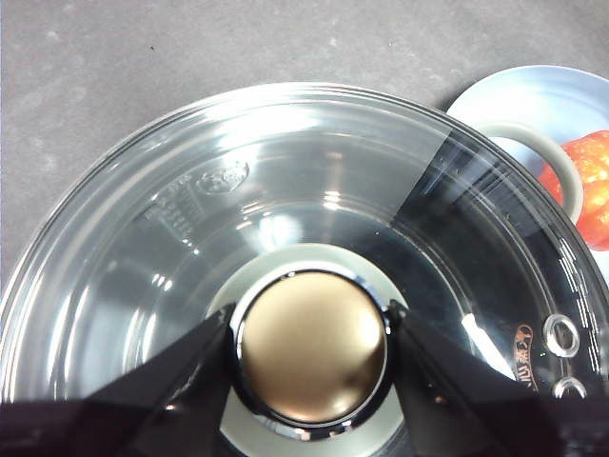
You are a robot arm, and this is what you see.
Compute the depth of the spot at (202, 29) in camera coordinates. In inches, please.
14.9 in
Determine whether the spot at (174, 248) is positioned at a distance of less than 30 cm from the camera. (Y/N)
Y
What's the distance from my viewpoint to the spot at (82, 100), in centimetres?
35.7 cm
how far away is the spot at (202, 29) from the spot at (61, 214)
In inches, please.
10.4 in
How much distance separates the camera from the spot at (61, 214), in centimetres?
17.3 cm
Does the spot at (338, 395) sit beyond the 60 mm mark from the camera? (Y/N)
Y
